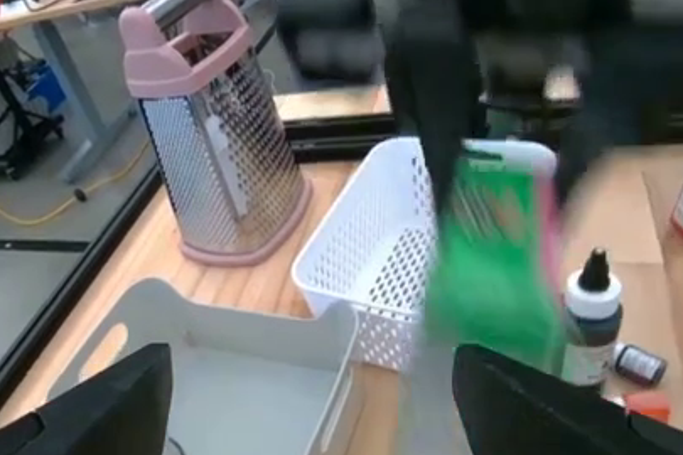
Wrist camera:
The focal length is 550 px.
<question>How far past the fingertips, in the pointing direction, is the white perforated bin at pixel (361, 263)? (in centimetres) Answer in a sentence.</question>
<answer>The axial distance from the jaws to the white perforated bin at pixel (361, 263) is 35.3 cm.</answer>
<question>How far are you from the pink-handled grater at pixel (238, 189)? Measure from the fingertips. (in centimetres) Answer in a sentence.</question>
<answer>The straight-line distance between the gripper tips and the pink-handled grater at pixel (238, 189) is 41.9 cm.</answer>
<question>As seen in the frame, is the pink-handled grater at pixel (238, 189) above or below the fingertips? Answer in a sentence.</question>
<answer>In the frame, the pink-handled grater at pixel (238, 189) is above the fingertips.</answer>
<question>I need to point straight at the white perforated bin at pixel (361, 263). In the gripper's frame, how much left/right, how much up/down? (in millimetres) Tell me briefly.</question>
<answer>Shift 70 mm right and 94 mm down.</answer>
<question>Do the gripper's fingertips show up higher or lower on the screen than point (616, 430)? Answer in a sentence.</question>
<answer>In the shot, the gripper's fingertips appear higher than point (616, 430).</answer>
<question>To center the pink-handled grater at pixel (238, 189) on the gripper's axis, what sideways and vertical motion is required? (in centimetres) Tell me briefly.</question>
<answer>Go 3.9 cm left and 4.2 cm down.</answer>
